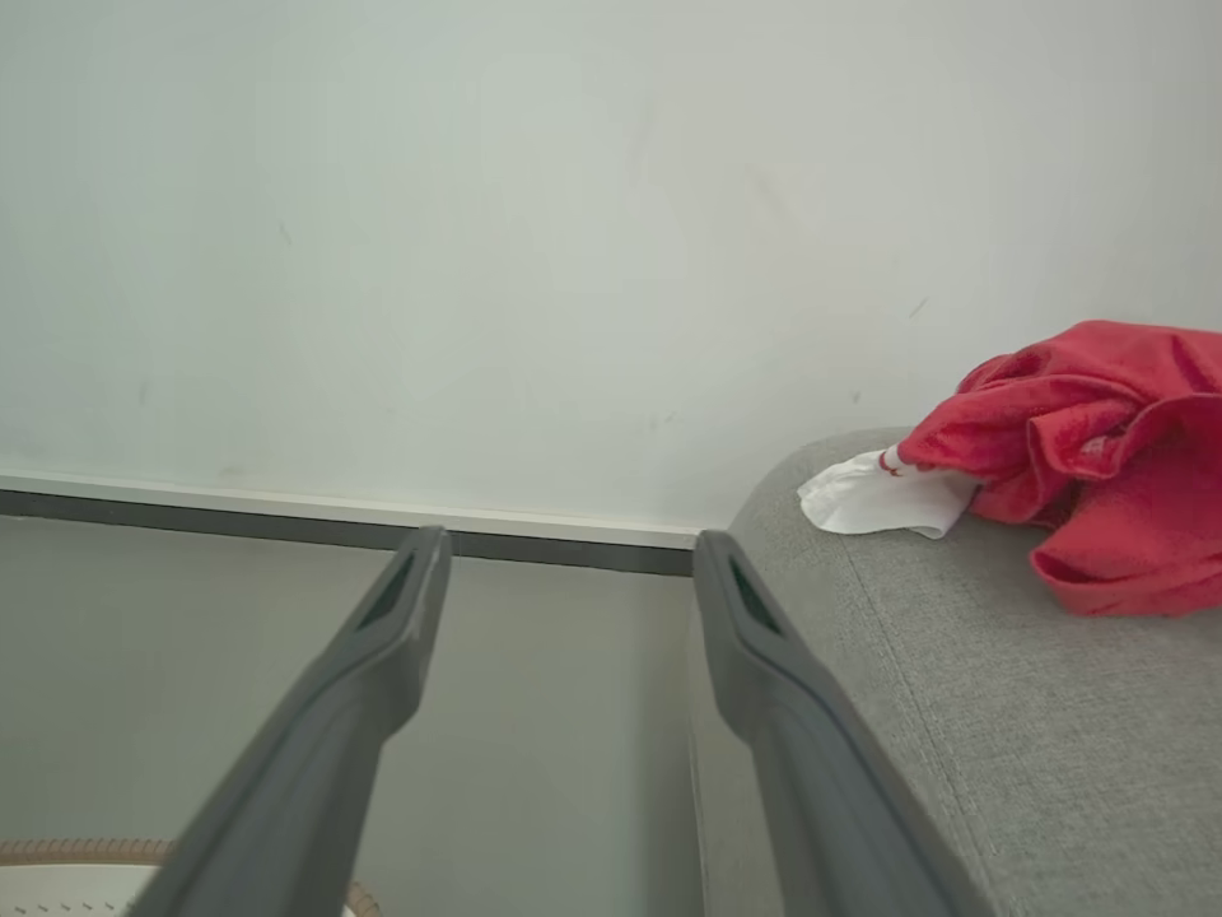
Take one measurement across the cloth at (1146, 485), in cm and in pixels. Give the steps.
Physical span: about 10.1 cm
Endpoints: (1146, 326), (1146, 613)
Span in pixels = 613 - 326 = 287 px
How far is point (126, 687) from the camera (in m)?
0.593
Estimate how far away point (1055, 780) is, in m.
0.187
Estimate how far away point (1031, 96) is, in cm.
46.0
